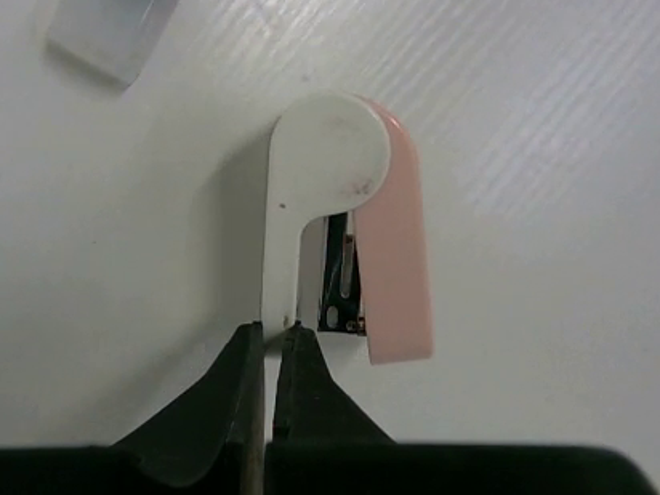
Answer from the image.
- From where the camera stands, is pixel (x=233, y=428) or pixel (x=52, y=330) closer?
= pixel (x=233, y=428)
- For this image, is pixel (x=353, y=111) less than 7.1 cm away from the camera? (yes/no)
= no
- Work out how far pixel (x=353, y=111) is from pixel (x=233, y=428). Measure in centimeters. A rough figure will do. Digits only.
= 7
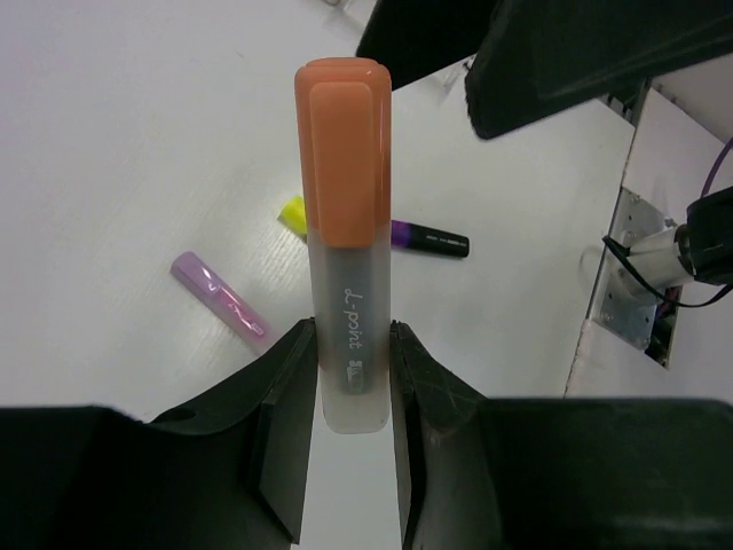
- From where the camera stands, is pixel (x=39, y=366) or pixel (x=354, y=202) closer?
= pixel (x=354, y=202)
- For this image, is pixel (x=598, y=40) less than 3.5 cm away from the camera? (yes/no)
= no
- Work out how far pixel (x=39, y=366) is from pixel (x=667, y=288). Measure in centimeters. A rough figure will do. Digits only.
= 64
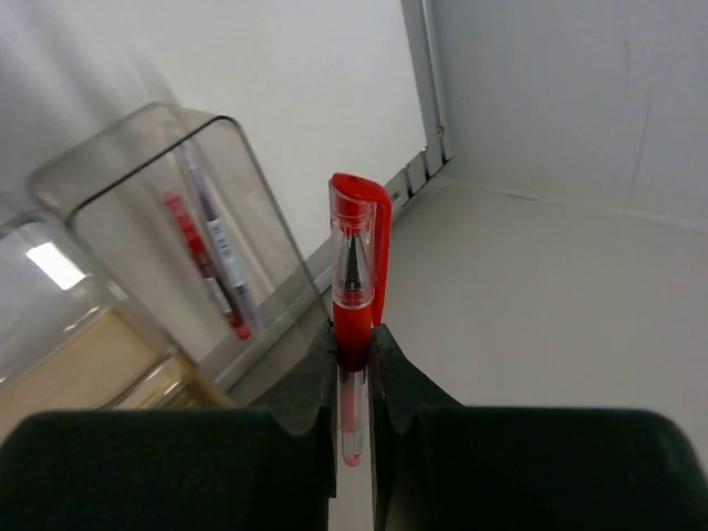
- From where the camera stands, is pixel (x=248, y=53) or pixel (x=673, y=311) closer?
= pixel (x=248, y=53)
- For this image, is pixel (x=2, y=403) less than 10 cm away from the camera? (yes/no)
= no
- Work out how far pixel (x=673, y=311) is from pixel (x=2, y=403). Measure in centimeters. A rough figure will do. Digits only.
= 41
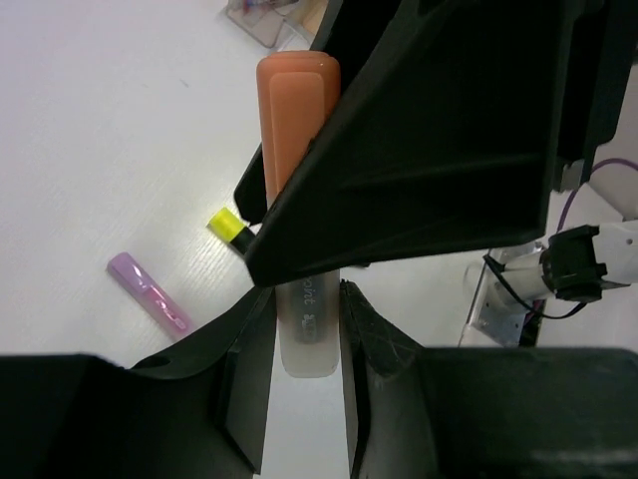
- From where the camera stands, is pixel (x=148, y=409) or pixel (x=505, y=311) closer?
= pixel (x=148, y=409)
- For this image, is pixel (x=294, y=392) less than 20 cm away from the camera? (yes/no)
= no
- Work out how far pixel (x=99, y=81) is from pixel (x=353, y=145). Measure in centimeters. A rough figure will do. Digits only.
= 45
